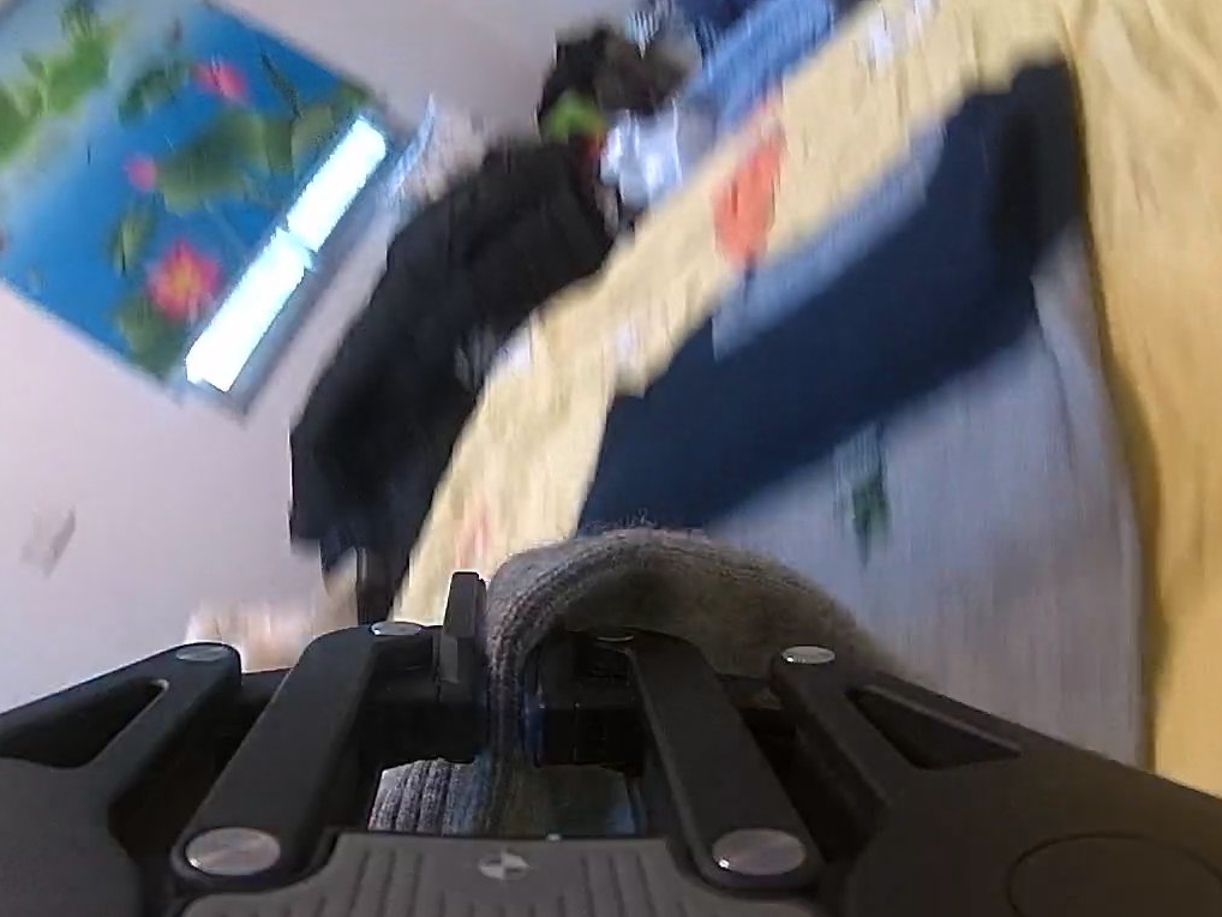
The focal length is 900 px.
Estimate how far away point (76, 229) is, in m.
2.456
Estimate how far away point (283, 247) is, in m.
2.674
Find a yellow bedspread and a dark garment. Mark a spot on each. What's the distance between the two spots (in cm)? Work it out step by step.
Yellow bedspread: at (1220, 4), depth: about 24.5 cm
Dark garment: at (513, 231), depth: about 113.3 cm
Offset across the image: about 27.3 cm
Depth offset = 113.3 - 24.5 = 88.8 cm
Distance = sqrt(offset across the image^2 + depth offset^2) = sqrt(27.3^2 + 88.8^2) = 92.9 cm
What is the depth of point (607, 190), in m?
1.122
